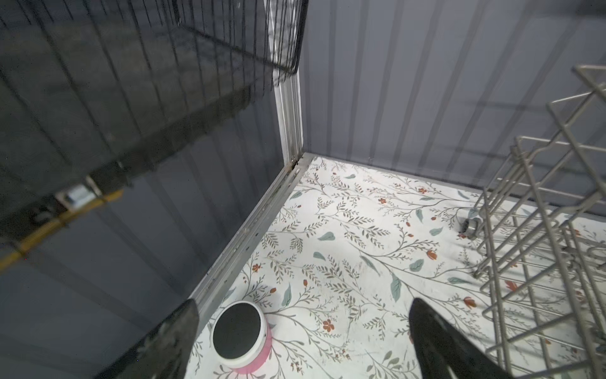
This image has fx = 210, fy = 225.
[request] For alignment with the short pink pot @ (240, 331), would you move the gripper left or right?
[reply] Should be left.
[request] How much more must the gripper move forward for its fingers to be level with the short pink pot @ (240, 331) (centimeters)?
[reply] Estimated 8.7 centimeters.
